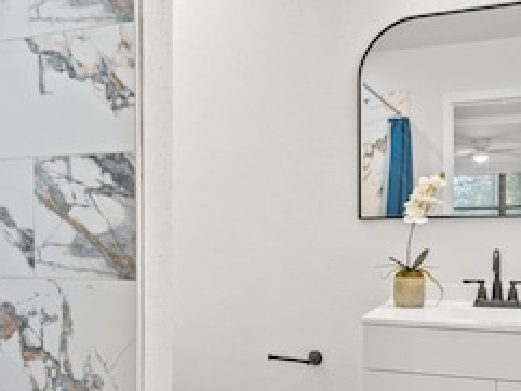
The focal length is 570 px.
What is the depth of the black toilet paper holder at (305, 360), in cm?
222.6
